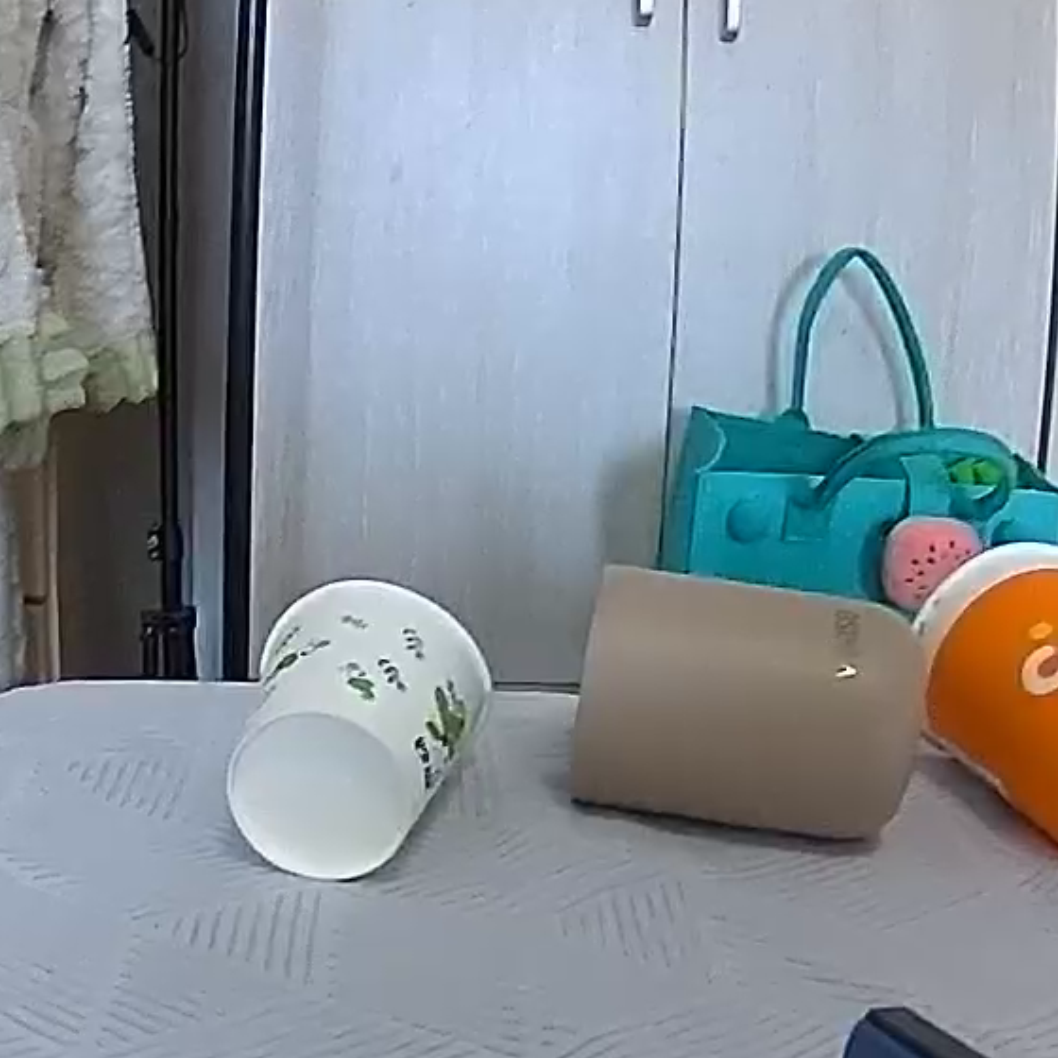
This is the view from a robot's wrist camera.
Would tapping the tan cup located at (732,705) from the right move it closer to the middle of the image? yes
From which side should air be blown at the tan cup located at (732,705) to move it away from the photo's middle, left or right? left
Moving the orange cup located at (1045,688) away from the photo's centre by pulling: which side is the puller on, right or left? right
